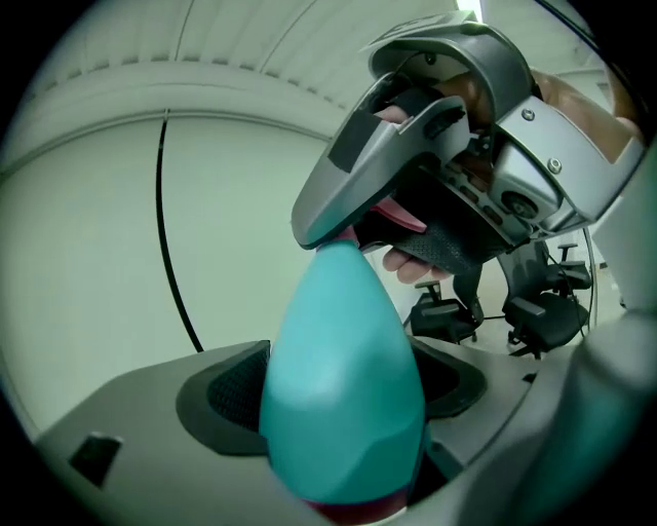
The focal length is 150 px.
The surface at (273, 217) and the bottle at (344, 380): which one is nearer to the camera?
the bottle at (344, 380)

How far does the camera sit from the surface at (200, 178)?
0.723 m

For this image, determine the depth of the surface at (292, 366).
0.069 m

For my depth test, please say which of the surface at (406, 240) and the surface at (381, 187) is the farther object.
the surface at (406, 240)

Estimate the camera's range to the surface at (268, 123).
1.072 m

